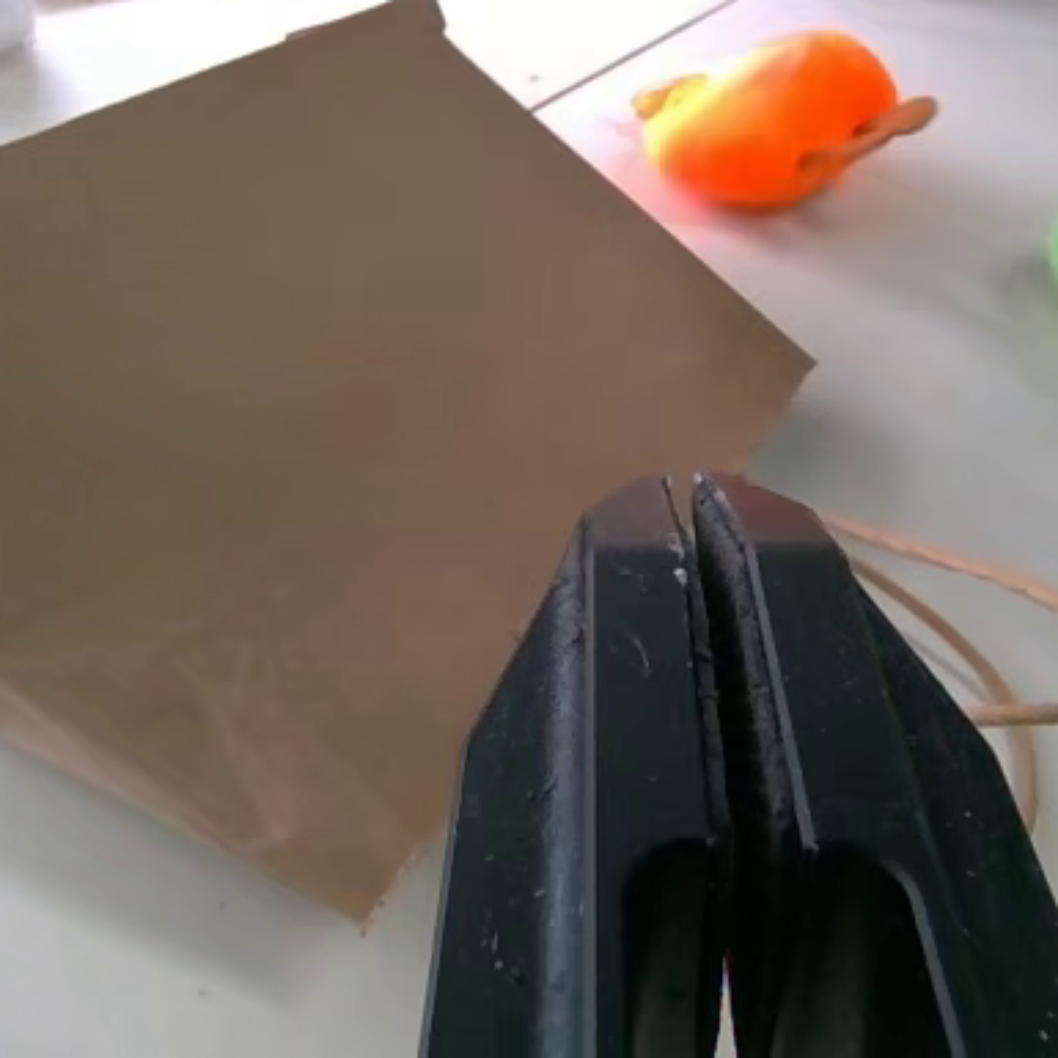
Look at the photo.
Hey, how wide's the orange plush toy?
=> About 53 mm.
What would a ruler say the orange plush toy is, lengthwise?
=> About 88 mm.
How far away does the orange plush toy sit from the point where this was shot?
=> About 360 mm.
